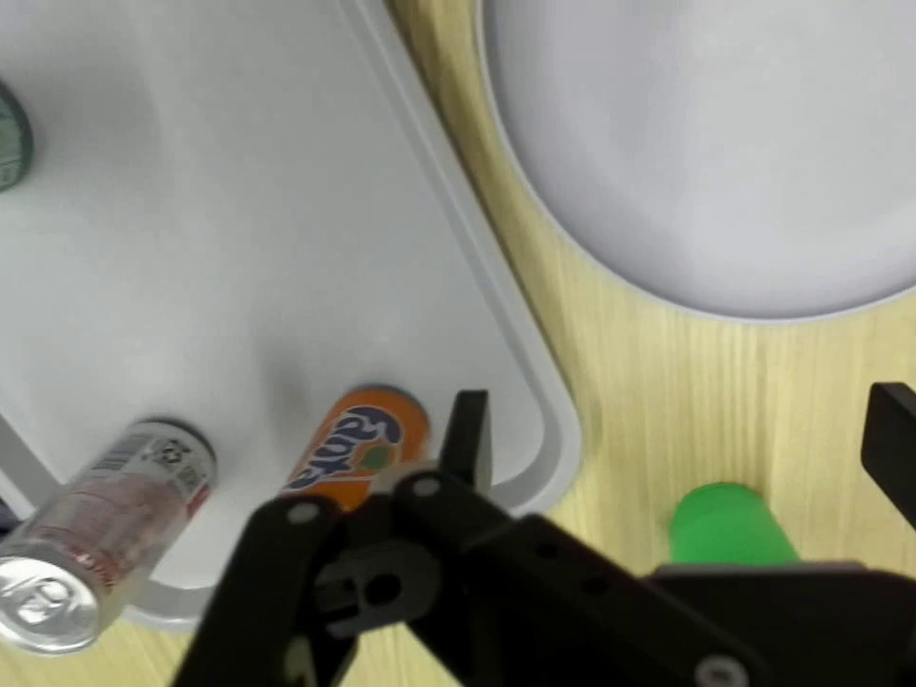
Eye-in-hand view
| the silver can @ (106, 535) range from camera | 29.7 cm |
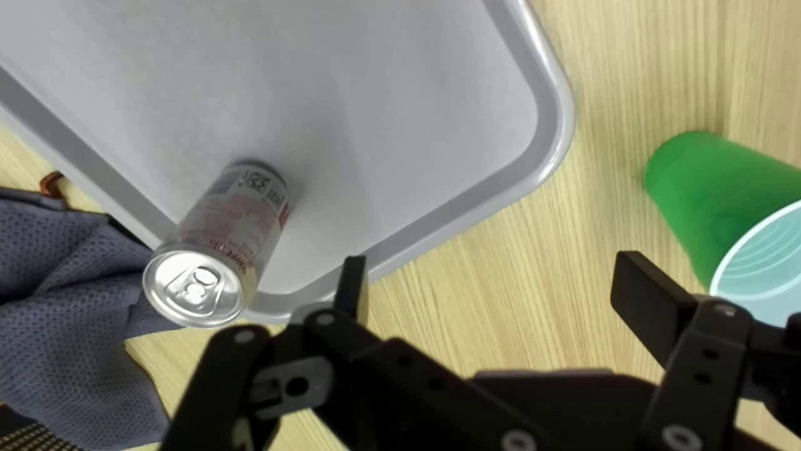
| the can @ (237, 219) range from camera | 26.1 cm |
